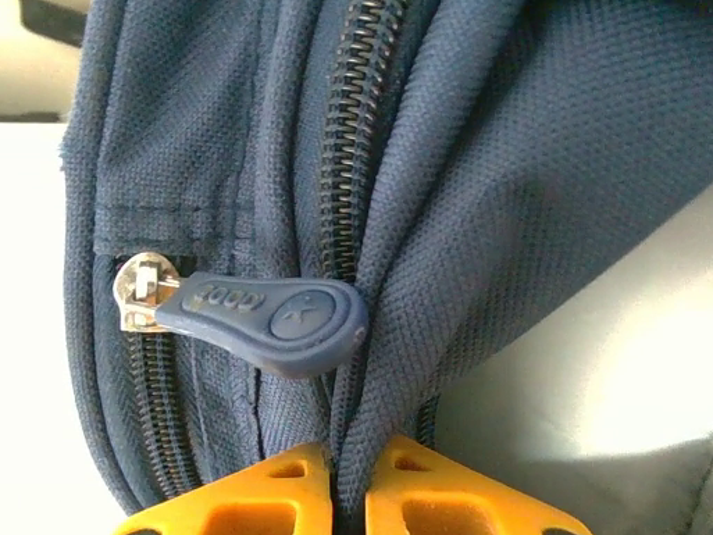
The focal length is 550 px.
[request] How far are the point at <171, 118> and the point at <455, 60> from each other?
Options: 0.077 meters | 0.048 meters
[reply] 0.048 meters
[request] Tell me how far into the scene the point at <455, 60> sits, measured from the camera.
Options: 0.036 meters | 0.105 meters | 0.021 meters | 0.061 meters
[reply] 0.061 meters
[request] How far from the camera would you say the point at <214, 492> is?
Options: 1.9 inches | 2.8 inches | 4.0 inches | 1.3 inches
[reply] 2.8 inches
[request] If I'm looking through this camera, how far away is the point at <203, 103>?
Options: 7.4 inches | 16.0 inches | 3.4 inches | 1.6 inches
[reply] 3.4 inches
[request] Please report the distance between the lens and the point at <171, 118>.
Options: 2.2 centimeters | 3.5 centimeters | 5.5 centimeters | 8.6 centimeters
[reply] 8.6 centimeters
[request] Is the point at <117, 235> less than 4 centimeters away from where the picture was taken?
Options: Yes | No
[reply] No
